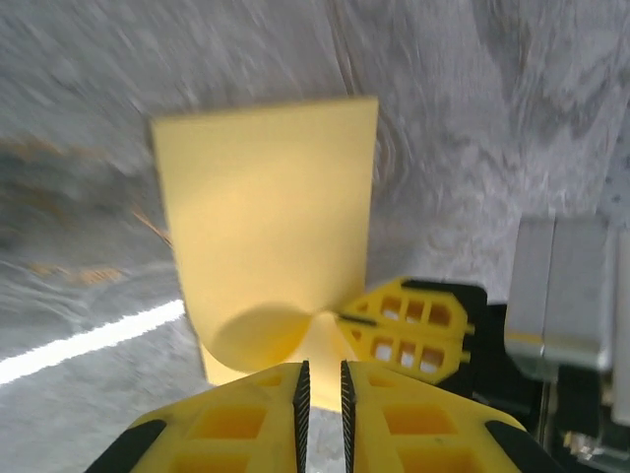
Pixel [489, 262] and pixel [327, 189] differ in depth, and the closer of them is pixel [327, 189].
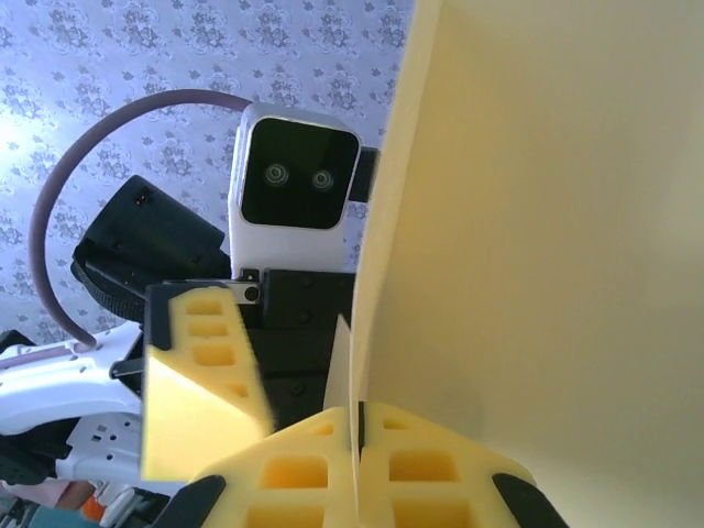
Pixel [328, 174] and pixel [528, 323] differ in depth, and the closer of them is pixel [528, 323].
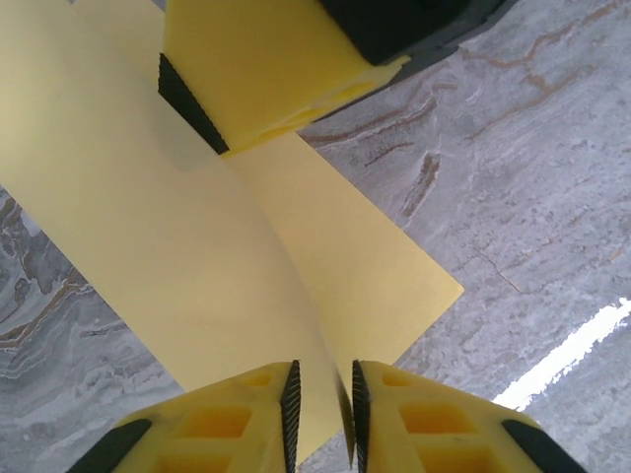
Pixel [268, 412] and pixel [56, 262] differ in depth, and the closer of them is pixel [268, 412].
